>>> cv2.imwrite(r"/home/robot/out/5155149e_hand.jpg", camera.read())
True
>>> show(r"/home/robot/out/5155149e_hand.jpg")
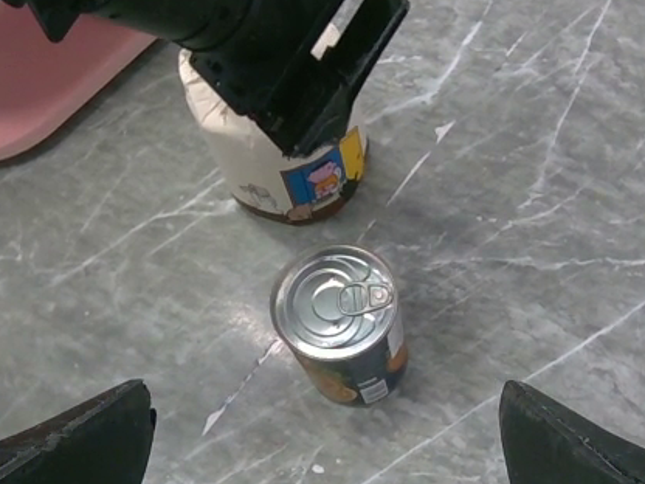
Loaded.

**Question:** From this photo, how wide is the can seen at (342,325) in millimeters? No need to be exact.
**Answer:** 67

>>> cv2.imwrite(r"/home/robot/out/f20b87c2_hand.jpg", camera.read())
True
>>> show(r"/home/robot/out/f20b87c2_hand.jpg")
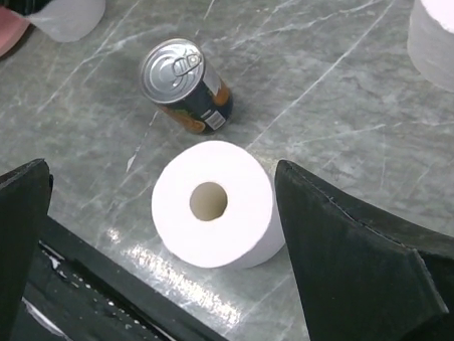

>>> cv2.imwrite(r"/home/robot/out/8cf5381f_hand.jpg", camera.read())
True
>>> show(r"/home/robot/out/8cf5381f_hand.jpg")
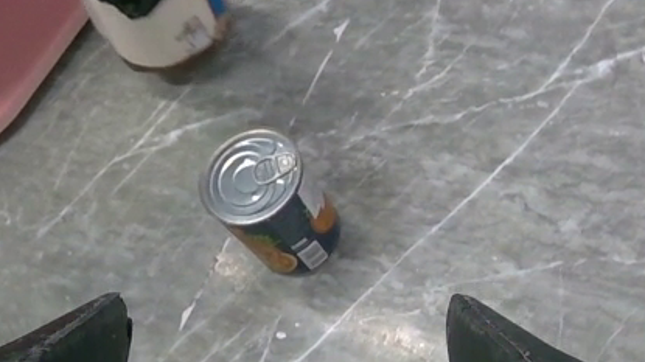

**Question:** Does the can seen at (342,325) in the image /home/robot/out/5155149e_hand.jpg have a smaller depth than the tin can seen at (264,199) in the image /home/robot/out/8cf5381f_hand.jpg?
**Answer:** yes

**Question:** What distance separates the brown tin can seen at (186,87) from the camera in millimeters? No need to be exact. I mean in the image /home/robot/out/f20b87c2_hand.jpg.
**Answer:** 388

